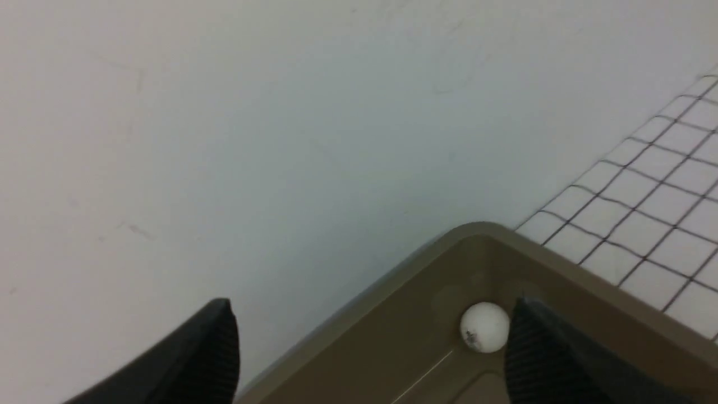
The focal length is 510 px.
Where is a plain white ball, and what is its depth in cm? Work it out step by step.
Location: (484, 318)
Endpoints: (481, 352), (487, 302)
Span in pixels = √((487 − 481)² + (352 − 302)²) = 50 px
Actual span ≈ 4.1 cm
Distance = focal length × actual span / span in pixels = 510 × 4.1 / 50 = 41.8 cm
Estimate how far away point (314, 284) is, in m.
0.390
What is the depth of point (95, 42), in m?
0.245
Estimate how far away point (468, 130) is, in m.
0.420
